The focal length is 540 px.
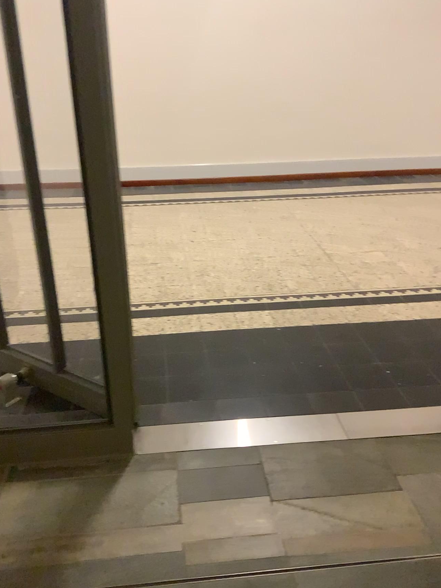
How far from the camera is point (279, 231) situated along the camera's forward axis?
14.3 feet

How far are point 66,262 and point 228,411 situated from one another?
1.06 meters

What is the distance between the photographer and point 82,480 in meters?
1.91

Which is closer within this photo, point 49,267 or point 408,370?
point 49,267

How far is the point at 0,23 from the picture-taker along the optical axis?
1.40 m

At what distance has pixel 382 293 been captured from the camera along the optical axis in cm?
330

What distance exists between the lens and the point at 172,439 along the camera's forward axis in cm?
211

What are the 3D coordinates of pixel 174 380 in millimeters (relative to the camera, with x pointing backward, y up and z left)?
(-2465, -391, 208)

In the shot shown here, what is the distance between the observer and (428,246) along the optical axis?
4.01 m

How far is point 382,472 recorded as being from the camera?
6.40 ft

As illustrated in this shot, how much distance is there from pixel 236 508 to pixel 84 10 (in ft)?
5.10

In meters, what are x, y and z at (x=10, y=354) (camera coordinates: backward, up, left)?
(-2.37, -0.27, 0.92)

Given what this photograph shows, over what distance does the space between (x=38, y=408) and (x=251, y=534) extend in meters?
1.00

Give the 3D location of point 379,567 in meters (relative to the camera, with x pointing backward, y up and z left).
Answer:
(-1.61, -0.80, -0.46)

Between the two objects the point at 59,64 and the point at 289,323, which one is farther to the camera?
the point at 289,323

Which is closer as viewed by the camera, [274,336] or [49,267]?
[49,267]

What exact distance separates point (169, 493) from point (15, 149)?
1.21 m

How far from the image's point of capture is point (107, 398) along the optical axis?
1992 mm

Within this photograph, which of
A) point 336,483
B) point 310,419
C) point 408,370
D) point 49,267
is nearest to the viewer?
point 49,267

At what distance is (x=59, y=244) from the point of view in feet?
8.33

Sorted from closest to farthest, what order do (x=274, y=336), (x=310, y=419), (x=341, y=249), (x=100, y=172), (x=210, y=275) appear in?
(x=100, y=172) < (x=310, y=419) < (x=274, y=336) < (x=210, y=275) < (x=341, y=249)

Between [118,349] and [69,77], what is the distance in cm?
91

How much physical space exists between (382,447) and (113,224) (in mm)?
1297
